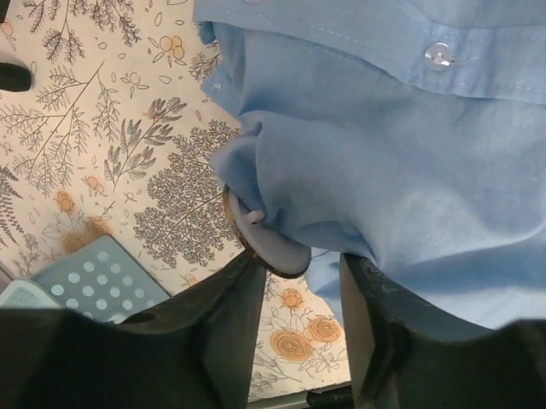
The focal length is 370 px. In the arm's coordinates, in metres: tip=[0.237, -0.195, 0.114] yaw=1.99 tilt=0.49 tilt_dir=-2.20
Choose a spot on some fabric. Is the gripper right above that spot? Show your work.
Fabric: pixel (468, 169)
Spot straight below the gripper: (343, 169)
Offset right in the picture ≈ 0.063 m
Offset up in the picture ≈ 0.029 m
Picture right, in the arm's axes = (cos(yaw), sin(yaw)) = (cos(1.99), sin(1.99)) = (-0.407, 0.913)
Picture up, in the arm's axes = (-sin(yaw), cos(yaw)) = (-0.913, -0.407)
Move = offset right × picture right + offset up × picture up = 0.063 × (-0.407, 0.913) + 0.029 × (-0.913, -0.407) = (-0.052, 0.046) m
New position = tip + move = (0.237, -0.195) + (-0.052, 0.046) = (0.185, -0.149) m
Distance to move = √((-0.052)² + 0.046²) = 0.069 m
Lined up (within 0.02 m)? 0.069 ≥ 0.02, so no
